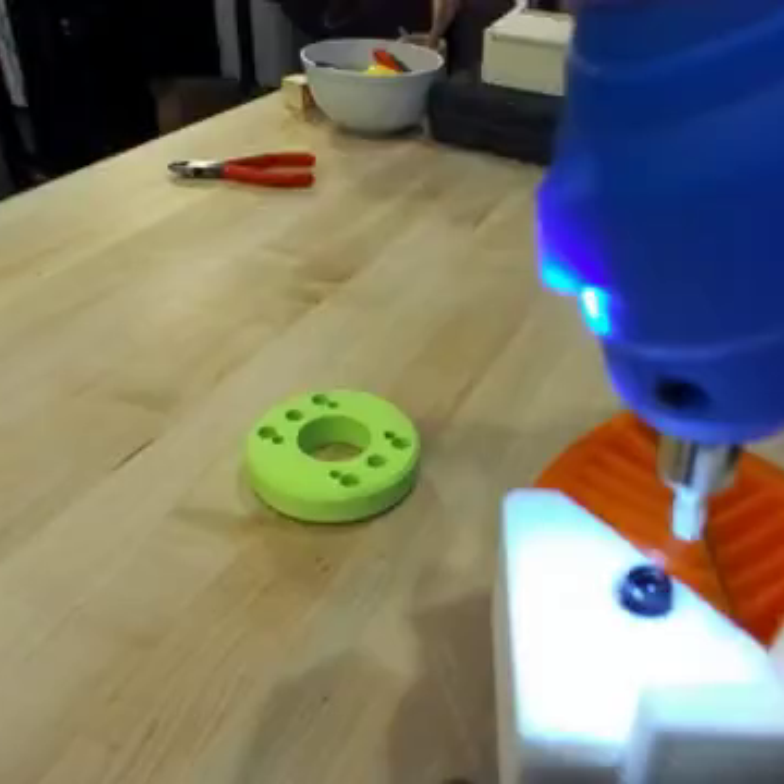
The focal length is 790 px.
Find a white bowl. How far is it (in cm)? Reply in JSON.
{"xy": [369, 88], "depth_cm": 79.9}
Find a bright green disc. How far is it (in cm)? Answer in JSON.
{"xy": [329, 454], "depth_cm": 42.6}
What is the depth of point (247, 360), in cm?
49.7
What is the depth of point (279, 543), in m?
0.38
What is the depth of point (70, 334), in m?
0.51
